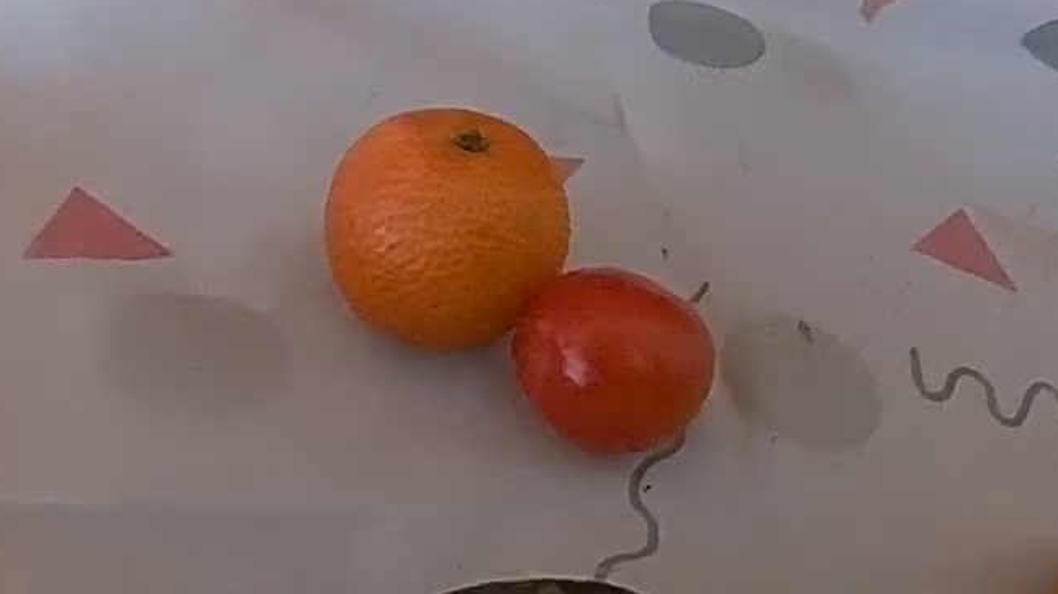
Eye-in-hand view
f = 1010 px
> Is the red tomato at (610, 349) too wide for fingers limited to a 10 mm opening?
Yes
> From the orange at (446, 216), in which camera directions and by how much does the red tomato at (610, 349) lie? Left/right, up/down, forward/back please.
Right 24 mm, down 19 mm, back 1 mm
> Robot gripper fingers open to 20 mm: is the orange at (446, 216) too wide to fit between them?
Yes
